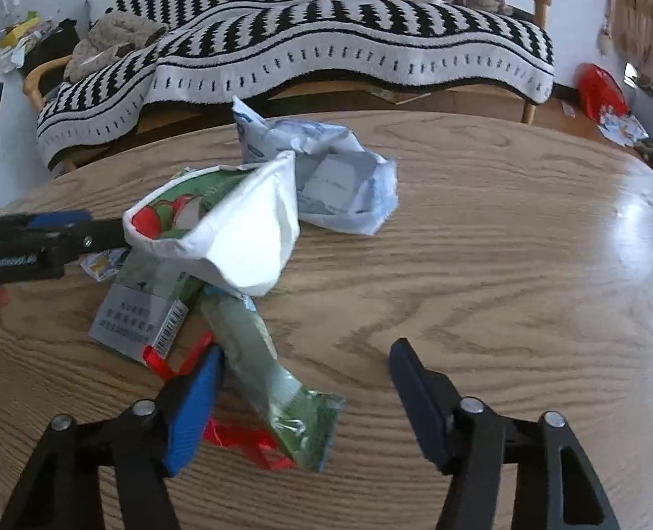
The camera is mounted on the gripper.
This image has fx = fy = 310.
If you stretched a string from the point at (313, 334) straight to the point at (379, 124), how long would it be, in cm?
Approx. 18.7 cm
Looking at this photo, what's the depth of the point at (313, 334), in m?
Approx. 0.136 m
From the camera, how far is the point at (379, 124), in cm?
Approx. 23.5 cm
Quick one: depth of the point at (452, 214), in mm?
Approx. 171 mm
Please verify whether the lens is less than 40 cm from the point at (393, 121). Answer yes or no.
Yes
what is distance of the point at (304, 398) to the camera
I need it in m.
Approx. 0.103 m
